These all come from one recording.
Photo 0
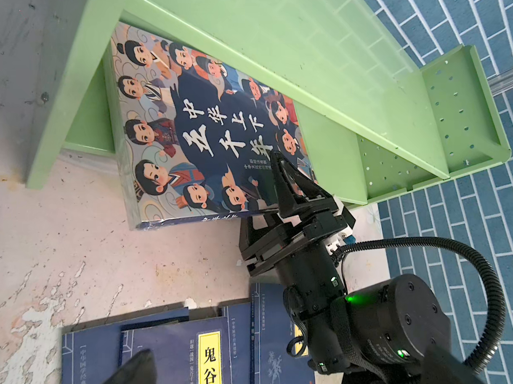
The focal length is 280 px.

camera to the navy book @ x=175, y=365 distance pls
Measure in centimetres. 34.3 cm
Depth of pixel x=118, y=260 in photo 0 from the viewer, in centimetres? 35.7 cm
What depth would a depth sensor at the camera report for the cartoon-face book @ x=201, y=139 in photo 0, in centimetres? 27.2 cm
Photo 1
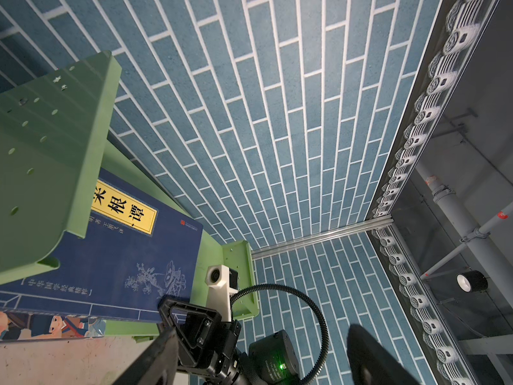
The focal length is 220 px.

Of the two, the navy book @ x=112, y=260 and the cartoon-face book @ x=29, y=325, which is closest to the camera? The navy book
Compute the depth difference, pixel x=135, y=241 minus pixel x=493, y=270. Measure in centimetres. -139.2 cm
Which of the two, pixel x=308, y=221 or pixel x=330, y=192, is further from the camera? Pixel x=308, y=221
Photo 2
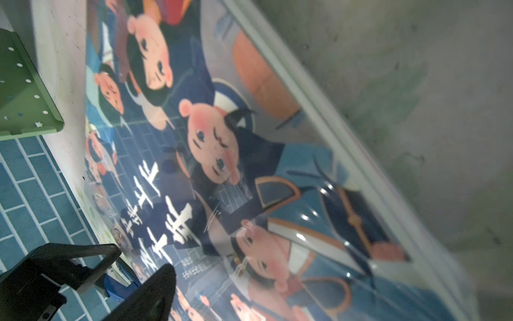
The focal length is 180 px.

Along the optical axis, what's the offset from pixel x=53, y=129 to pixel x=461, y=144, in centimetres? -27.2 cm
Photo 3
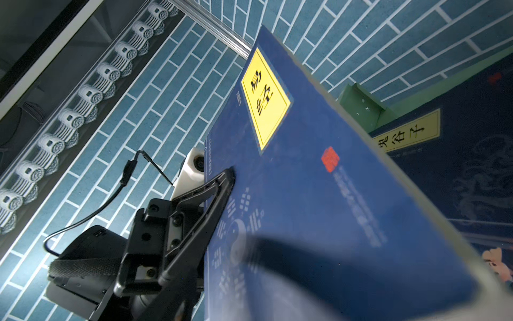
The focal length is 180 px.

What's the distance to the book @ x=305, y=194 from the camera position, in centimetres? 6.4 cm
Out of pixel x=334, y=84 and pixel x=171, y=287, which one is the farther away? Pixel x=334, y=84
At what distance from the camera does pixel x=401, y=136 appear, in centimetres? 22.1 cm
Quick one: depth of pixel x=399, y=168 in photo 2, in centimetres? 7.3 cm
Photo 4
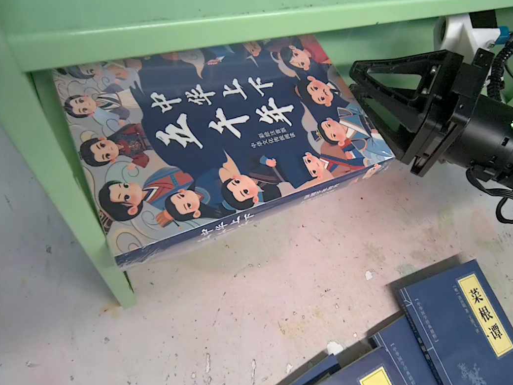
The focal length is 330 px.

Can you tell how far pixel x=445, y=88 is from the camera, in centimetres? 25.8 cm
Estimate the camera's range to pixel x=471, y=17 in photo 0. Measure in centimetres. 54.2 cm
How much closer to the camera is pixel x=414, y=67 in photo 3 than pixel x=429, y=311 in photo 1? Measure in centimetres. 31.3 cm
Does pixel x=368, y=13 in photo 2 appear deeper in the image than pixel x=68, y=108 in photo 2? Nope
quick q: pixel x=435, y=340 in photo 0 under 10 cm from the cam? Nope
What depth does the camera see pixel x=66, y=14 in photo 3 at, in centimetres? 140.1 cm
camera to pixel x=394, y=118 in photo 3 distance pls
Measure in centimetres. 29.2 cm
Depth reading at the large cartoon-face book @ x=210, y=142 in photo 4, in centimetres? 25.7 cm
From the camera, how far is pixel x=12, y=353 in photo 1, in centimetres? 34.3 cm
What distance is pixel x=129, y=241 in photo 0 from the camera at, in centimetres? 37.0 cm
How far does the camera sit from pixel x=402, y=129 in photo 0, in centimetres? 32.5 cm
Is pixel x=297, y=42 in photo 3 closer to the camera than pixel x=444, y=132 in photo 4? Nope
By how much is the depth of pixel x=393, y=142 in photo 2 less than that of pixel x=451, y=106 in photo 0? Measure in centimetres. 37.5 cm
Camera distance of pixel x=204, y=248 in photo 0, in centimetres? 43.1 cm
